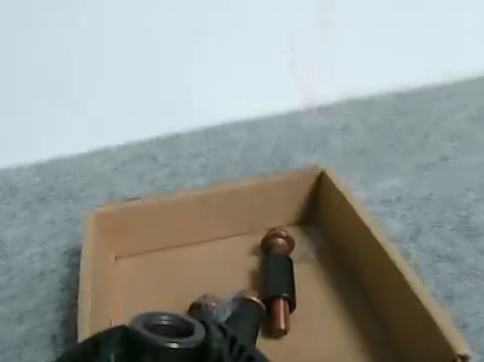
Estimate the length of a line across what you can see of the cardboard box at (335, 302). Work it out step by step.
True size ≈ 20.4 cm
Opposite edges: (90, 212), (468, 351)
Apparent size = √((468 − 90)² + (351 − 212)²) = 403 px
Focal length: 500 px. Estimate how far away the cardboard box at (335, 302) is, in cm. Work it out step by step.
Depth = focal length × true size / apparent size = 500 × 20.4 / 403 = 25.3 cm
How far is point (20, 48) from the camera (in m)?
0.391
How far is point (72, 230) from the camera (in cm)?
35.4
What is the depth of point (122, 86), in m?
0.425
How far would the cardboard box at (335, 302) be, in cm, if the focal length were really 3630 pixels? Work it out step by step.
Depth = focal length × true size / apparent size = 3630 × 20.4 / 403 = 183.8 cm
